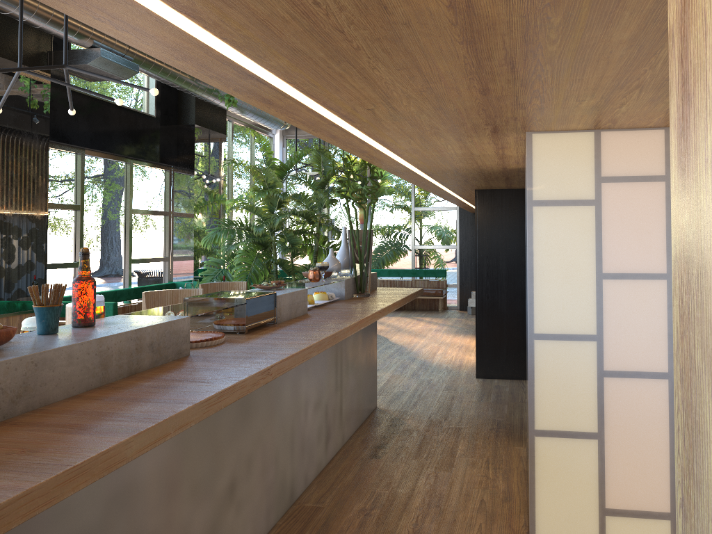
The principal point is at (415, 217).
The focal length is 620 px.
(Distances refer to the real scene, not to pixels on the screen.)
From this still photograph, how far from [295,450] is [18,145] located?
15.4 ft

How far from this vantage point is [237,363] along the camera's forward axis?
7.36 ft

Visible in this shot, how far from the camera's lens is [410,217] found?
13.2m

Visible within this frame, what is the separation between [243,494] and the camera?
2880 mm

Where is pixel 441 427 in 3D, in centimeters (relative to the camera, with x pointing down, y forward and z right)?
(167, 490, 22)

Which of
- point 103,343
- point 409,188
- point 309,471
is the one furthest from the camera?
point 409,188

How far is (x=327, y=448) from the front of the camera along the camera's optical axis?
411 cm

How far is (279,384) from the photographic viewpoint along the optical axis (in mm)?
3318

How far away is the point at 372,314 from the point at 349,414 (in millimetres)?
1316

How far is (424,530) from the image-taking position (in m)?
3.18

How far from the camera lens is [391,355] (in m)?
7.90

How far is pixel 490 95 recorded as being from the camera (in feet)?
7.43

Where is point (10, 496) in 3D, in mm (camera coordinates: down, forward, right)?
(494, 1095, -717)

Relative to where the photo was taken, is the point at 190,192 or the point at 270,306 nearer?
the point at 270,306

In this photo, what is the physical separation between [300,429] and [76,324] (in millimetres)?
1799

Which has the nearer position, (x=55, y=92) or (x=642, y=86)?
(x=642, y=86)

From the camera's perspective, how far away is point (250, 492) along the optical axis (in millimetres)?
2954

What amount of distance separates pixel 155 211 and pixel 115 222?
859mm

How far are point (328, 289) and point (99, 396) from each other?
2.80 meters

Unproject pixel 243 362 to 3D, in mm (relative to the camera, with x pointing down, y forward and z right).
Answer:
(532, 2267, -630)

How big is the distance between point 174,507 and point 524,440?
9.53ft

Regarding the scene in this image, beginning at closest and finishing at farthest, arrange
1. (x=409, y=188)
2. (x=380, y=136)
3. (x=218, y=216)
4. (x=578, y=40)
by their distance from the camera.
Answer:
(x=578, y=40) → (x=380, y=136) → (x=218, y=216) → (x=409, y=188)

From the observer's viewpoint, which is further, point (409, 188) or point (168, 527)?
point (409, 188)
